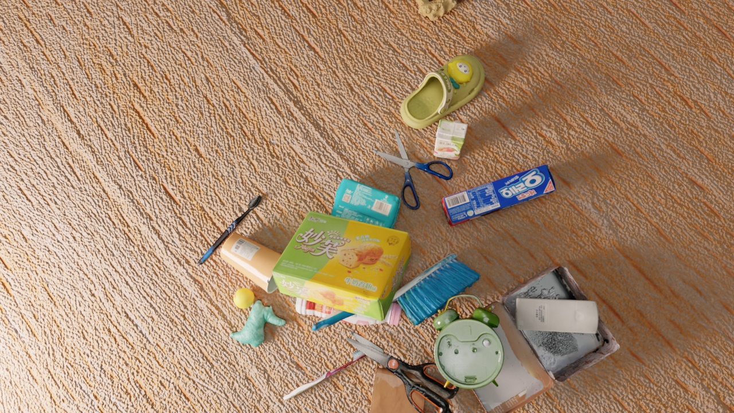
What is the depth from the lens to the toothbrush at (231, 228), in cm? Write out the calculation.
Edges: (260, 195), (200, 264)
Physical size parallel to the image plane ≈ 18.5 cm
Size in the image = sqrt((260 - 200)^2 + (264 - 195)^2) = 91 px
Focal length ≈ 530 px
Depth = focal length * physical size / size in the image = 530 * 18.5 / 91 = 107.7 cm
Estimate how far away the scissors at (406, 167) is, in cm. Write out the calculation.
Edges: (394, 129), (442, 178)
Physical size parallel to the image plane ≈ 13.8 cm
Size in the image = sqrt((442 - 394)^2 + (178 - 129)^2) = 69 px
Depth = focal length * physical size / size in the image = 530 * 13.8 / 69 = 106.0 cm
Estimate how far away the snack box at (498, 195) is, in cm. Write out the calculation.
Edges: (444, 212), (552, 176)
Physical size parallel to the image plane ≈ 21.8 cm
Size in the image = sqrt((552 - 444)^2 + (212 - 176)^2) = 114 px
Depth = focal length * physical size / size in the image = 530 * 21.8 / 114 = 101.4 cm
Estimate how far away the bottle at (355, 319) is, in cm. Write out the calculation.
Edges: (295, 310), (401, 315)
Physical size parallel to the image plane ≈ 20.1 cm
Size in the image = sqrt((401 - 295)^2 + (315 - 310)^2) = 106 px
Depth = focal length * physical size / size in the image = 530 * 20.1 / 106 = 100.5 cm
